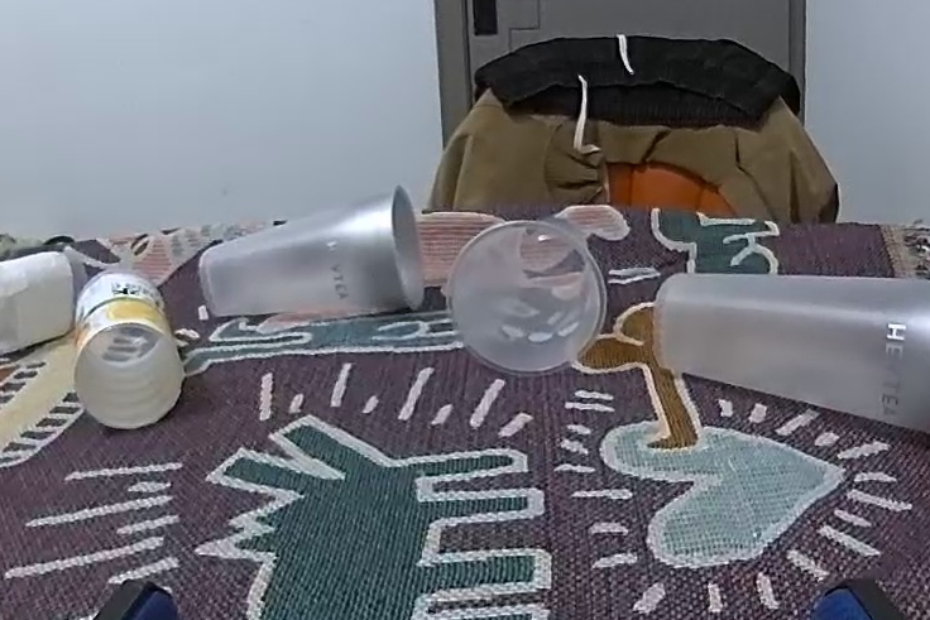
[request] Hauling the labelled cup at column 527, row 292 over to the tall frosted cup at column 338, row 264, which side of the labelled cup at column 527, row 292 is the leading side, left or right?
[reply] left
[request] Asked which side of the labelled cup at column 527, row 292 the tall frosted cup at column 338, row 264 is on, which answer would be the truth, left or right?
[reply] left
